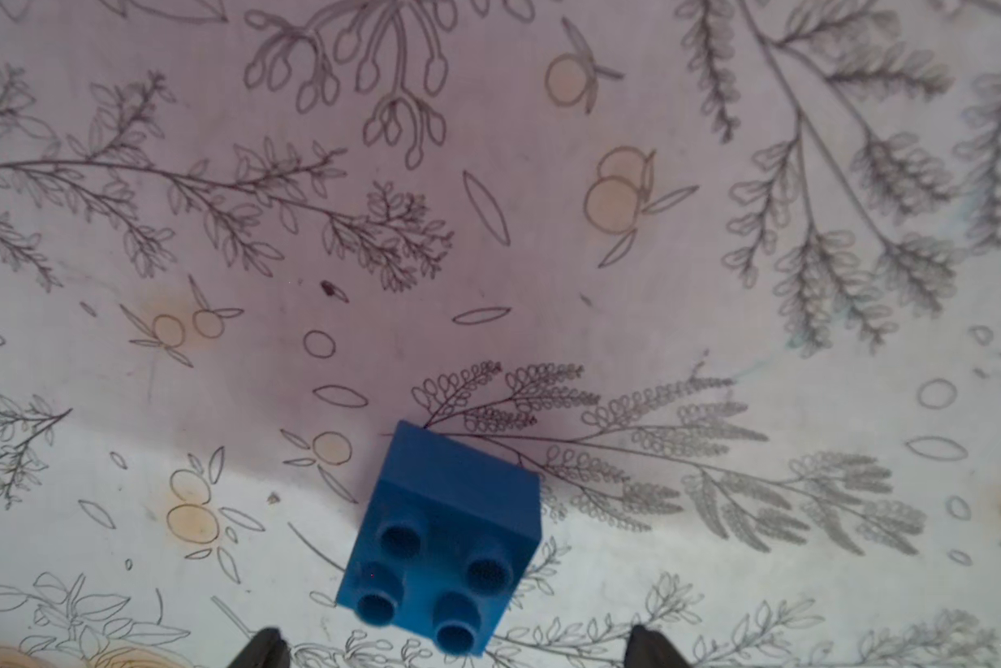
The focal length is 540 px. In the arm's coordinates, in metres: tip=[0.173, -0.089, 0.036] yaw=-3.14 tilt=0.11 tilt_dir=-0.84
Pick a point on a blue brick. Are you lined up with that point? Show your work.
Blue brick: at (449, 529)
Going straight down, the gripper lands at: (465, 633)
Error right in the picture ≈ -0.003 m
Error up in the picture ≈ 0.019 m
Picture right, in the arm's axes = (cos(yaw), sin(yaw)) = (cos(-3.14), sin(-3.14)) = (-1.000, -0.002)
Picture up, in the arm's axes = (-sin(yaw), cos(yaw)) = (0.002, -1.000)
Move = error right × picture right + error up × picture up = -0.003 × (-1.000, -0.002) + 0.019 × (0.002, -1.000) = (0.003, -0.019) m
New position = tip + move = (0.173, -0.089) + (0.003, -0.019) = (0.176, -0.108) m
Length of the move = √(0.003² + (-0.019)²) = 0.019 m
Lined up (within 0.02 m)? 0.019 < 0.02, so yes
